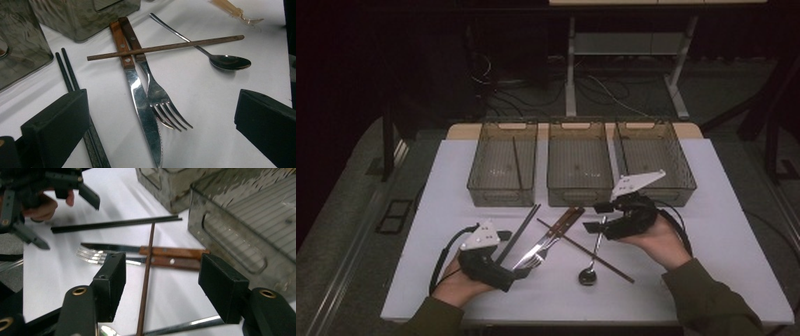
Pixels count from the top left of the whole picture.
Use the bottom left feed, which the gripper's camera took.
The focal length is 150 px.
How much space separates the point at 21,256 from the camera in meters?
1.153

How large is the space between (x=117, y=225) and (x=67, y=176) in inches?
3.98

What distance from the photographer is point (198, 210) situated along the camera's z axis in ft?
0.615

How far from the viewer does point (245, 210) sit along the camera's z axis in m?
0.248

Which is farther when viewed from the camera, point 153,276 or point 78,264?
point 78,264

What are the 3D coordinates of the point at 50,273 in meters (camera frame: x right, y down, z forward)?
(-0.151, 0.033, 0.234)

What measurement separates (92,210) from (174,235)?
179 millimetres

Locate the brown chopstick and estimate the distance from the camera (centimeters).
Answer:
[146, 283], 19.2 centimeters

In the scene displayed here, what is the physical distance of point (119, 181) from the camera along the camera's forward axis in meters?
0.358

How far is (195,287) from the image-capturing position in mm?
187

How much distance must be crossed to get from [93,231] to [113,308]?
0.222 metres

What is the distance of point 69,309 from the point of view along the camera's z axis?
0.055 meters

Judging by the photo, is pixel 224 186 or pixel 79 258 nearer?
pixel 224 186

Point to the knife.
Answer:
[146, 249]

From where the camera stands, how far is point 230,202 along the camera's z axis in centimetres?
25.1

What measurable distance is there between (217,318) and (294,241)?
0.506 feet

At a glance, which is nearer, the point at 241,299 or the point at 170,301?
the point at 241,299

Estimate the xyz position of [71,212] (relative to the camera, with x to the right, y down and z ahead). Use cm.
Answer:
(-16.0, -8.3, 31.6)

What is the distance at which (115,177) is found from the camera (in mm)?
371
